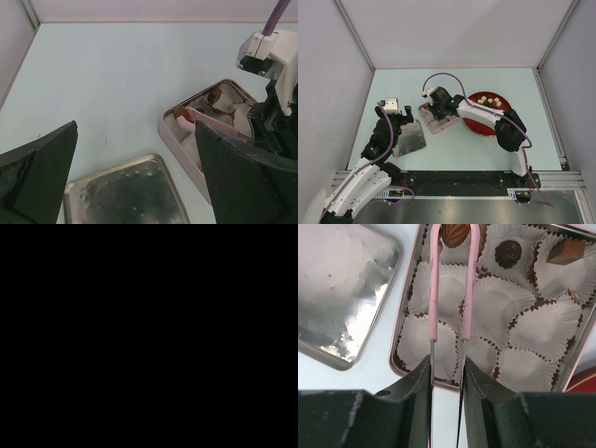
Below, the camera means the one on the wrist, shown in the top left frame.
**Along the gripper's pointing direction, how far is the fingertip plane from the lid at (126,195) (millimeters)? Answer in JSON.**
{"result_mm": 15}

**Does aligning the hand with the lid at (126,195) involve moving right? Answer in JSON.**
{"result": false}

